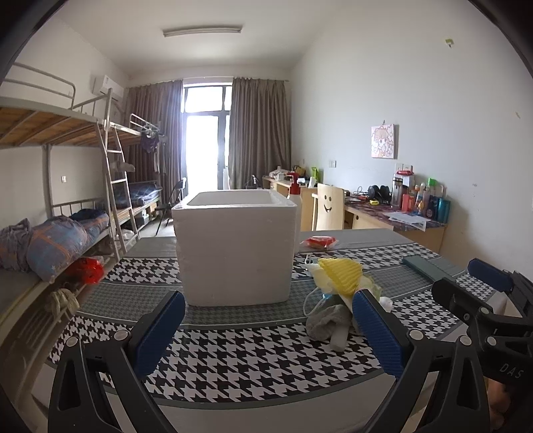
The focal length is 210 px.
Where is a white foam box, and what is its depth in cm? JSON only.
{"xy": [236, 236], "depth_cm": 27.2}
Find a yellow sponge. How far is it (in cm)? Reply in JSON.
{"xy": [345, 272], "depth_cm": 29.1}
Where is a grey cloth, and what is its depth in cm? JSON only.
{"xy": [332, 311], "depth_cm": 27.1}
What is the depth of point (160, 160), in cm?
319.1
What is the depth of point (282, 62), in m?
2.958
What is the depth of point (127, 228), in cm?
224.8
